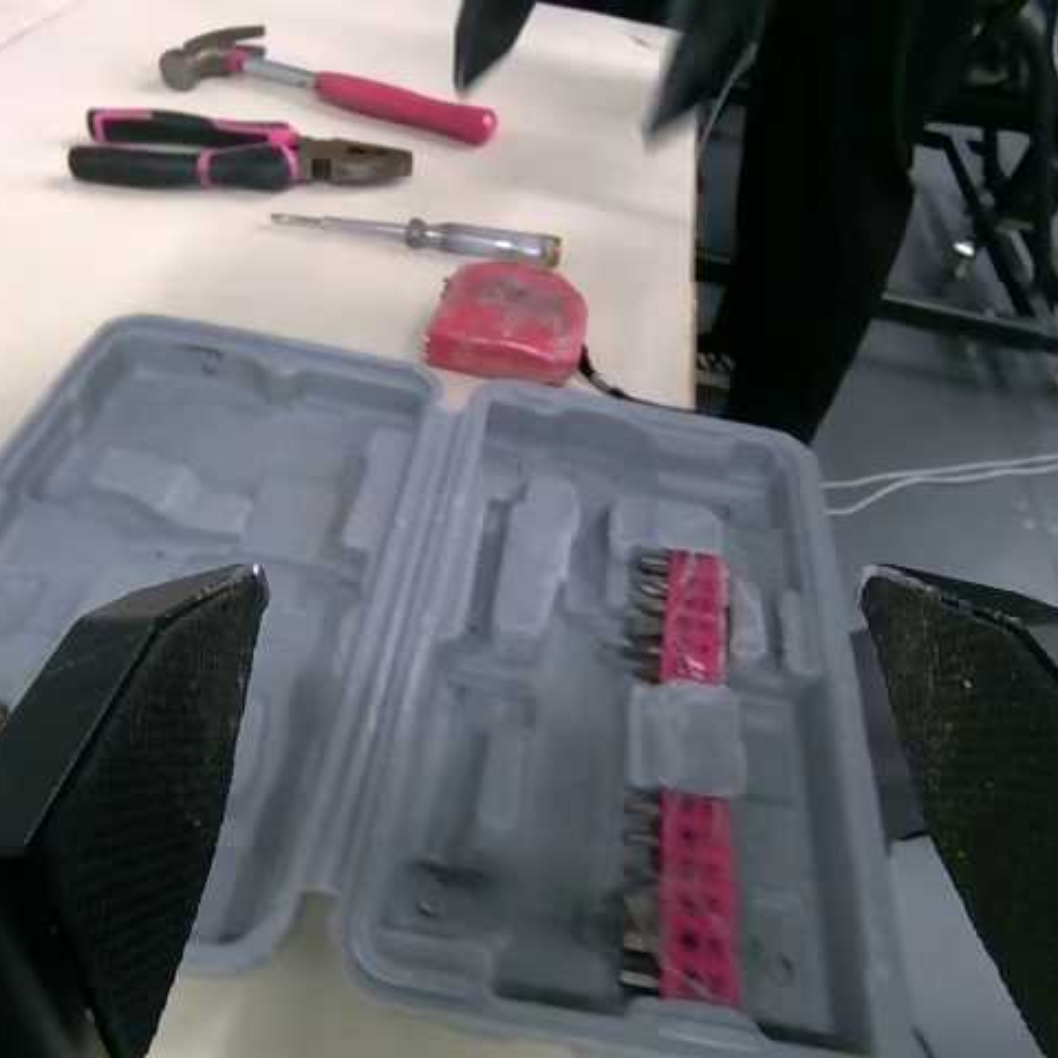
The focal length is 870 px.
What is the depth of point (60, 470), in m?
0.262
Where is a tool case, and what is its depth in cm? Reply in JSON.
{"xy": [435, 754], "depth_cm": 21.1}
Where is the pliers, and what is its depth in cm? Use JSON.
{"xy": [258, 155], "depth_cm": 39.4}
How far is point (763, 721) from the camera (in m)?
0.231
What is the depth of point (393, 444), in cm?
27.4
